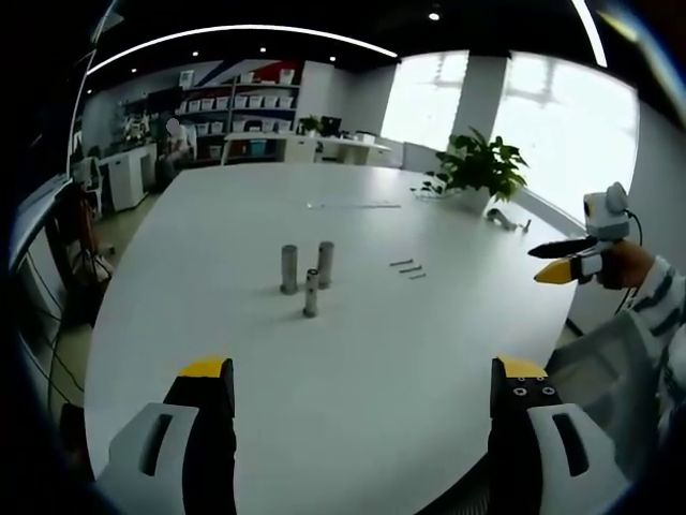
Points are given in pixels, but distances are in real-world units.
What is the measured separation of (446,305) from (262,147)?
523.8cm

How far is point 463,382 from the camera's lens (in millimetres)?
215

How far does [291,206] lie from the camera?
53.5 cm

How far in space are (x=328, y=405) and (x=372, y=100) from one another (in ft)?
17.56

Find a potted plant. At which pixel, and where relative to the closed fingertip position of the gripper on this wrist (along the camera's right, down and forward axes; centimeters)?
[482, 173], offset (50.0, -41.4, 65.0)

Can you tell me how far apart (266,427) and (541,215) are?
2615 millimetres

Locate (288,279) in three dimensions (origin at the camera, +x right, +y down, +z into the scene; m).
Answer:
(-0.088, 0.023, 0.278)

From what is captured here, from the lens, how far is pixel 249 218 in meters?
0.45

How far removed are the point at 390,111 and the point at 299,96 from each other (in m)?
2.18

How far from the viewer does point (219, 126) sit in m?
3.66

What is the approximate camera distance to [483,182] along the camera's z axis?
0.75 metres

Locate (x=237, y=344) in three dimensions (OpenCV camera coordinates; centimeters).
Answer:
(-13.0, 9.0, 20.7)

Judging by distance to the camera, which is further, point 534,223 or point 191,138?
point 191,138

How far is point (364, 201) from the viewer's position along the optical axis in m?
0.66

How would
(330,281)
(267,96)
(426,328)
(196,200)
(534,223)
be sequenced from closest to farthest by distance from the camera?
(426,328) → (330,281) → (196,200) → (534,223) → (267,96)

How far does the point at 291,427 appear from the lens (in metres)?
0.15

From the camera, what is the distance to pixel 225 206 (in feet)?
1.57

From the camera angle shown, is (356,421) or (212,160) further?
(212,160)
